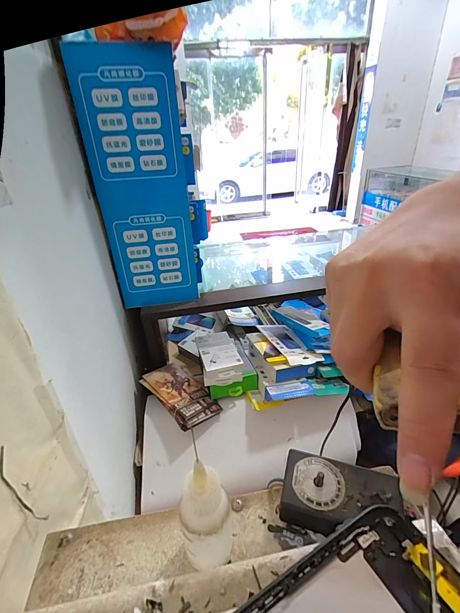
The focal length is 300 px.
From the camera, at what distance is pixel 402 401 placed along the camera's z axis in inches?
5.04

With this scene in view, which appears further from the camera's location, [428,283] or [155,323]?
[155,323]

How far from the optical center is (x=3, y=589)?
269 millimetres

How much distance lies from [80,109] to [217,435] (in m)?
0.818

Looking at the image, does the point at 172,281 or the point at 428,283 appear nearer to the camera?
the point at 428,283

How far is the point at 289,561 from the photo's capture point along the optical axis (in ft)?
0.535

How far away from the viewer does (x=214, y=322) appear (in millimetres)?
1187

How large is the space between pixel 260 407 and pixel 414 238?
2.347 feet

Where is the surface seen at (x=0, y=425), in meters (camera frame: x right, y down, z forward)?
(-0.226, 0.117, 0.294)

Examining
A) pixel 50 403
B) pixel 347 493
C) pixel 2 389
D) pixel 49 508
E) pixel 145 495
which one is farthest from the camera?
pixel 145 495

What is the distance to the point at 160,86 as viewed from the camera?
2.035 ft

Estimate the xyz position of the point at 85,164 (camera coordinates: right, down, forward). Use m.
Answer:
(-0.323, -0.318, 0.668)

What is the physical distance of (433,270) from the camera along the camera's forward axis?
13.0 centimetres

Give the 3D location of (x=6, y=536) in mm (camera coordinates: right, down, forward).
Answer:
(-207, 213, 276)

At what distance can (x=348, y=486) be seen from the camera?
23.8 centimetres

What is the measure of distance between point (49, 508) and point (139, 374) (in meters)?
0.518

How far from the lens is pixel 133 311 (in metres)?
0.876

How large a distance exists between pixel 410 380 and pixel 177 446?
772 millimetres

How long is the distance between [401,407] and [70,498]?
0.460 meters

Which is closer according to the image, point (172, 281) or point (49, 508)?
point (49, 508)

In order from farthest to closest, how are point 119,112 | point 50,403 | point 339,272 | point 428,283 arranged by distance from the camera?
point 119,112
point 50,403
point 339,272
point 428,283

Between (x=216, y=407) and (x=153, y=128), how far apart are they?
0.702 metres

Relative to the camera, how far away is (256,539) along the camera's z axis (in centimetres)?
23.6
